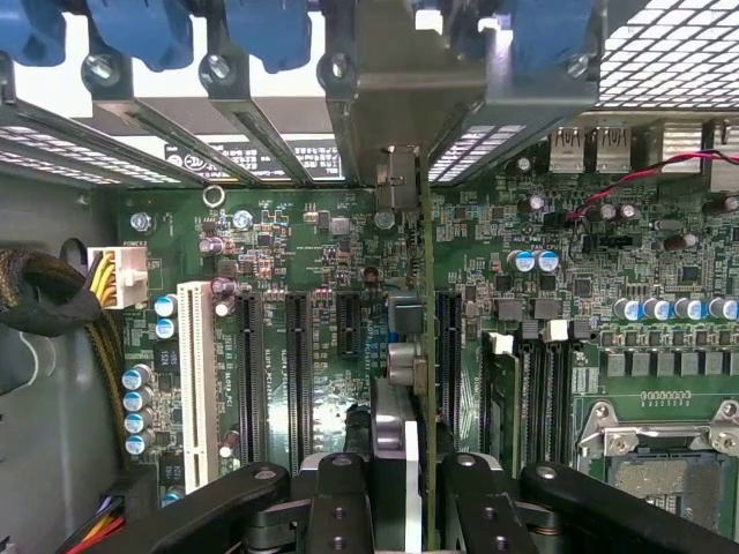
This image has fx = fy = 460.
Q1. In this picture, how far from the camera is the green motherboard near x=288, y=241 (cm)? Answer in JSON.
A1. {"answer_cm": 18.7}

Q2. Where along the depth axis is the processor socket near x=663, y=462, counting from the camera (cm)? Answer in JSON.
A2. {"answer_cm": 19.3}

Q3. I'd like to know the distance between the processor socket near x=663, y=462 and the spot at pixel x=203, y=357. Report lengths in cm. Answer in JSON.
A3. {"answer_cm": 19.8}

